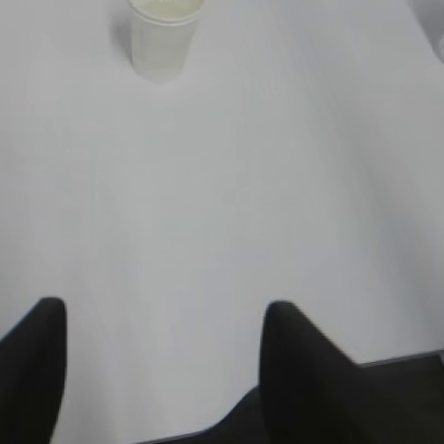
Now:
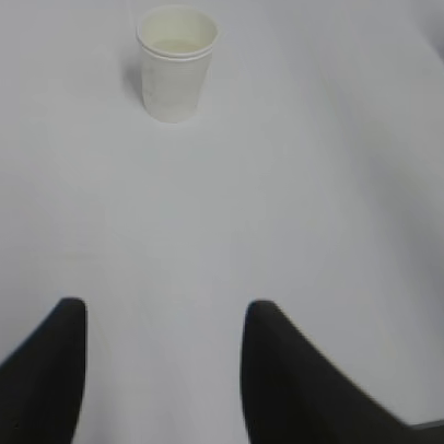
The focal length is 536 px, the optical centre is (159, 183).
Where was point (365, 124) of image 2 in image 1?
[341, 88]
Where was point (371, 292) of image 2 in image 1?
[334, 247]
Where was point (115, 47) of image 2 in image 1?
[104, 2]
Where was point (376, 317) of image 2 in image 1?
[337, 270]
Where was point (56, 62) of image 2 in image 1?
[46, 17]
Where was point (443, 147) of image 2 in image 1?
[411, 112]
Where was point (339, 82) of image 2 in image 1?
[320, 45]
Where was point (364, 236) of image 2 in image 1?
[332, 196]
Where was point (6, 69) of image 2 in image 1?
out of view
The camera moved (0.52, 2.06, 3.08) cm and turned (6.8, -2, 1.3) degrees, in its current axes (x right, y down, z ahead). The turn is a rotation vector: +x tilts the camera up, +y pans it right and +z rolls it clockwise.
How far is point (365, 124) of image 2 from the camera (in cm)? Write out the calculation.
Match in image 1: (341, 88)
Lens distortion: small
Corrected for the turn = (341, 88) rotated by (-6.8, 2, -1.3) degrees = (358, 148)
Parallax in y = 148 - 124 = 24 px
Pixels from centre = 148 - 183 = -35 px
Depth = (focal length × move down - pixels from centre × move ahead) / parallax = (536 × 2.06 - (-35) × 3.08) / 24 = (1104.16 - (-107.8)) / 24 = 1211.96 / 24 = 50.5 cm
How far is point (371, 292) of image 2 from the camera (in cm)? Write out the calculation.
Match in image 1: (334, 247)
Lens distortion: small
Corrected for the turn = (334, 247) rotated by (-6.8, 2, -1.3) degrees = (361, 310)
Parallax in y = 310 - 292 = 18 px
Pixels from centre = 310 - 183 = 127 px
Depth = (focal length × move down - pixels from centre × move ahead) / parallax = (536 × 2.06 - 127 × 3.08) / 18 = (1104.16 - 391.16) / 18 = 713 / 18 = 39.6 cm
